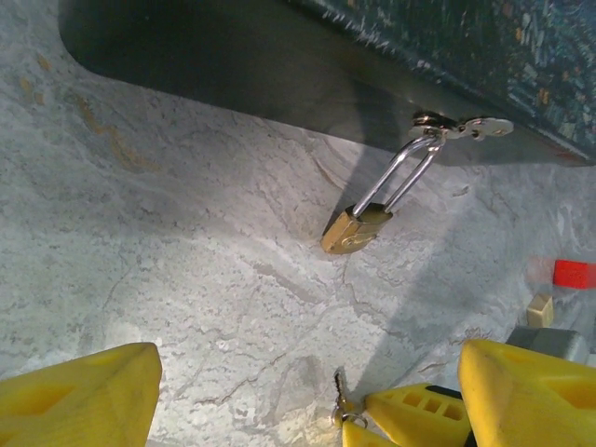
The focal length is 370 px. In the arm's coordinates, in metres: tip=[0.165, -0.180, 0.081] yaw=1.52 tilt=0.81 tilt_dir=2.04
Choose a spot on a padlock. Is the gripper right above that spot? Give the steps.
Padlock: pixel (356, 230)
Where the gripper would land: (187, 300)
Gap right in the image: about 0.072 m
Gap up in the image: about 0.025 m
Image right, in the arm's axes = (cos(yaw), sin(yaw)) = (cos(1.52), sin(1.52)) = (0.051, 0.999)
Image up, in the arm's axes = (-sin(yaw), cos(yaw)) = (-0.999, 0.051)
Move = gap right * image right + gap up * image up = 0.072 * (0.051, 0.999) + 0.025 * (-0.999, 0.051) = (-0.021, 0.073) m
Goal = tip + move = (0.165, -0.180) + (-0.021, 0.073) = (0.144, -0.107) m
Distance to move = sqrt((-0.021)^2 + 0.073^2) = 0.076 m
Lined up (within 0.02 m)? 0.076 >= 0.02, so no
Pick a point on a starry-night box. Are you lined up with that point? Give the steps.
Starry-night box: pixel (447, 38)
Where the gripper would land: (187, 300)
Gap right in the image: about 0.031 m
Gap up in the image: about 0.081 m
Image right, in the arm's axes = (cos(yaw), sin(yaw)) = (cos(1.52), sin(1.52)) = (0.051, 0.999)
Image up, in the arm's axes = (-sin(yaw), cos(yaw)) = (-0.999, 0.051)
Move = gap right * image right + gap up * image up = 0.031 * (0.051, 0.999) + 0.081 * (-0.999, 0.051) = (-0.079, 0.035) m
Goal = tip + move = (0.165, -0.180) + (-0.079, 0.035) = (0.086, -0.145) m
Distance to move = sqrt((-0.079)^2 + 0.035^2) = 0.086 m
Lined up (within 0.02 m)? 0.086 >= 0.02, so no
